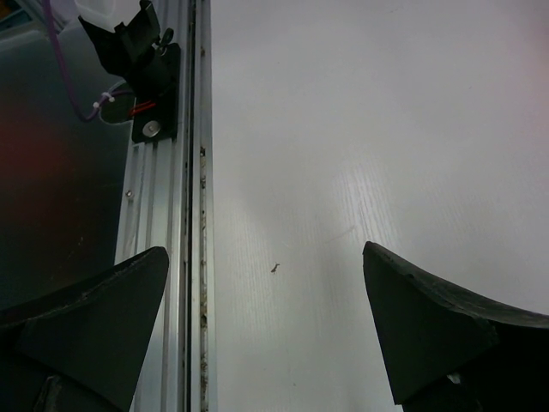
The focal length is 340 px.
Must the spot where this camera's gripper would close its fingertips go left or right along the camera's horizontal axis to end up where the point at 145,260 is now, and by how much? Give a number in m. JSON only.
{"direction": "left", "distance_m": 0.043}

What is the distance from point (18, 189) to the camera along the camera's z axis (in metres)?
0.519

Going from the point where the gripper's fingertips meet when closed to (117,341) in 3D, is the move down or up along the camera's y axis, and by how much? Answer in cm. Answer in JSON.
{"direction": "down", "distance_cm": 2.1}

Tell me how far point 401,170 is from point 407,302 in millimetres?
315

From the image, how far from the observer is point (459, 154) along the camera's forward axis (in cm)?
37.8

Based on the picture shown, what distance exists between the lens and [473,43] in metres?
0.440

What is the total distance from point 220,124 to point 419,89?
0.884 ft

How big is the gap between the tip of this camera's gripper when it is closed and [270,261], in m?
0.231

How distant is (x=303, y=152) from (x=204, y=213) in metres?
0.149

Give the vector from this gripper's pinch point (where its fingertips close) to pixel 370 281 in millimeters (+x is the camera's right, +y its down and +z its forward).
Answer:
(43, 11, -11)

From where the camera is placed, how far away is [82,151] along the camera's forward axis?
523 millimetres

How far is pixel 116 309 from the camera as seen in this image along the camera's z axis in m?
0.102

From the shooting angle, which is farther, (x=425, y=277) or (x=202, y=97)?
(x=202, y=97)

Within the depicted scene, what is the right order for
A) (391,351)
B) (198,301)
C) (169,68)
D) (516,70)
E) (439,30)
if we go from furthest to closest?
(169,68) → (439,30) → (516,70) → (198,301) → (391,351)

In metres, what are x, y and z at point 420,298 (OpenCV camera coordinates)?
(0.038, 0.024, 0.089)

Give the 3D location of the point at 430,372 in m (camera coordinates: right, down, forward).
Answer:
(0.039, 0.041, 0.084)

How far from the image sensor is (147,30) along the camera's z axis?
43.1 centimetres

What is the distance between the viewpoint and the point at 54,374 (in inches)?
2.91

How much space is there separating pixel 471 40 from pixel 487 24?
3.5cm

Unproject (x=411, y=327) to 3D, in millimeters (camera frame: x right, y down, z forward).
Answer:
(38, 34, 96)

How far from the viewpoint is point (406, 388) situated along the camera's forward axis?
0.330ft

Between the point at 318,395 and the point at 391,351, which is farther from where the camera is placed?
the point at 318,395

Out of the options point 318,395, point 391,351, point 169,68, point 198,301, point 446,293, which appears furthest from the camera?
point 169,68

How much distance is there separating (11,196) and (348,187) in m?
0.507

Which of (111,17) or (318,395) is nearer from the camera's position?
(318,395)

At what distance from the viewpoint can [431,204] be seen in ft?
1.186

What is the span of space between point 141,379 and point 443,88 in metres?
0.487
